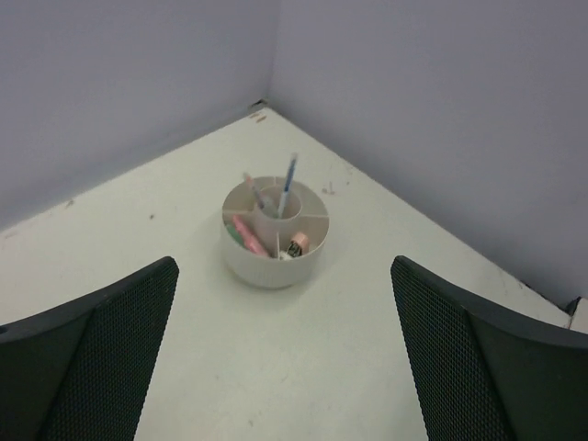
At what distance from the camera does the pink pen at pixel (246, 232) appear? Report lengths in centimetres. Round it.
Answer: 47 centimetres.
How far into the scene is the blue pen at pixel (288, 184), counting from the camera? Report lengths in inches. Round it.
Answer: 19 inches.
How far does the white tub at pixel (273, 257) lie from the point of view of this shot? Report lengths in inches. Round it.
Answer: 19 inches.
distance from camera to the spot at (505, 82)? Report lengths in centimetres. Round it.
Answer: 52 centimetres.
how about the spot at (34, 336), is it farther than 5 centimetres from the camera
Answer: Yes.
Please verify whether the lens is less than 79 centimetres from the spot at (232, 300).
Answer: Yes.
